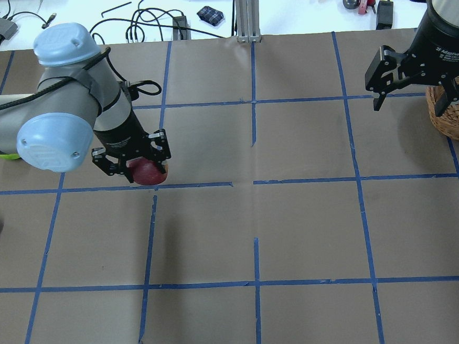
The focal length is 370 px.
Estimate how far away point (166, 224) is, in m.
0.855
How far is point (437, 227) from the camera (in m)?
0.817
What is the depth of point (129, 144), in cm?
61.9
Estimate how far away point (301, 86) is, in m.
0.994
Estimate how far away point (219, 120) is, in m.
0.960
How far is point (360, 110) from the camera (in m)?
0.950
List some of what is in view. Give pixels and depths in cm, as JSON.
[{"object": "aluminium frame post", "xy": [248, 21], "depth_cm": 99.9}]
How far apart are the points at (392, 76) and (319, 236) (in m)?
0.414
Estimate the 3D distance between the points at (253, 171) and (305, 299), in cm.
32.3
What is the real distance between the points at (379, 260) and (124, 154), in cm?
56.8
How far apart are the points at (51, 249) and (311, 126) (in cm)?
69.1
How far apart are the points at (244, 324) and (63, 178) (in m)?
0.573
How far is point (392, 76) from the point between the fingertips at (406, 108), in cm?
7.4
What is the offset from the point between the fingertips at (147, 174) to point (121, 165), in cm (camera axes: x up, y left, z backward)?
1.4, 2.9, 7.0
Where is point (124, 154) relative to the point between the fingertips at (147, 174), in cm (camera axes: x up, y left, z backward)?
3.1, 1.6, 9.4
